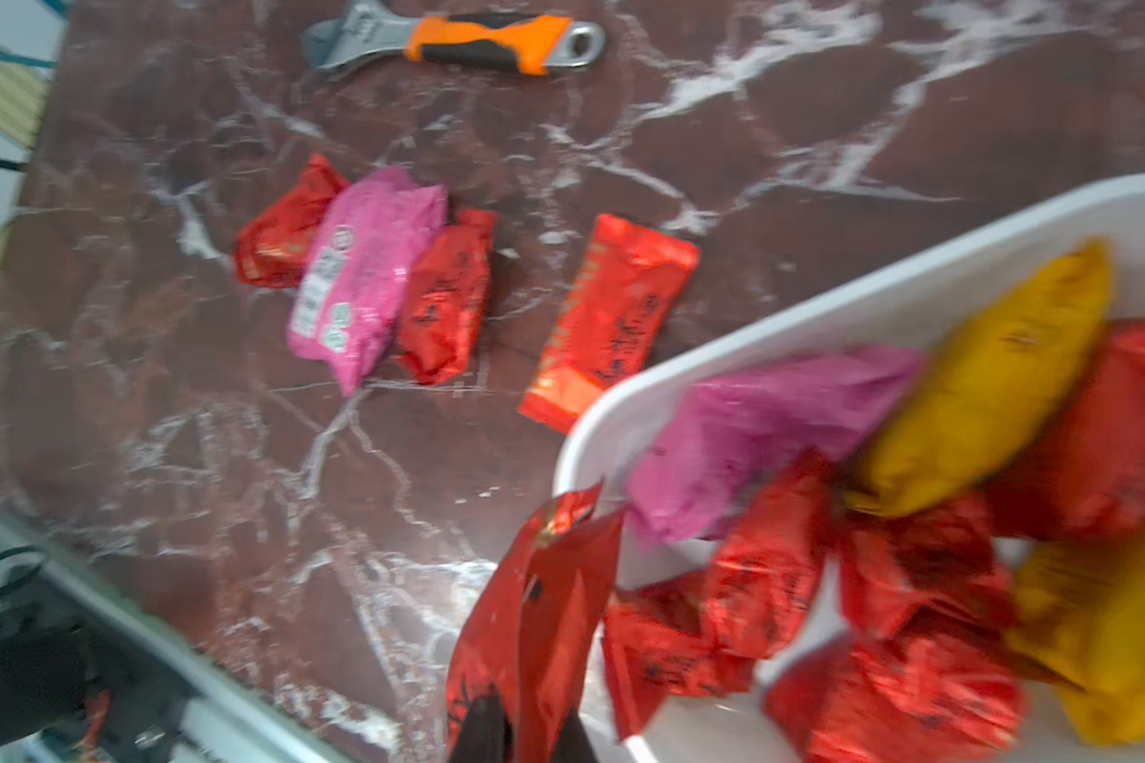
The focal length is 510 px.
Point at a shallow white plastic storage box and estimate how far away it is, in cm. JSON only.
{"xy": [714, 753], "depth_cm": 20.7}
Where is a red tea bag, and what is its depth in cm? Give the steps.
Position in the image: (638, 266)
Edge pixels: (562, 311), (650, 348)
Apparent size = √((650 - 562)² + (348 - 311)²) = 95 px
Real size ≈ 4.9 cm
Distance from the camera = focal length × real size / apparent size = 510 × 4.9 / 95 = 26.3 cm
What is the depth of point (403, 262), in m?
0.289
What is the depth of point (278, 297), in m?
0.348
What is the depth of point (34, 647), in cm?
33.7
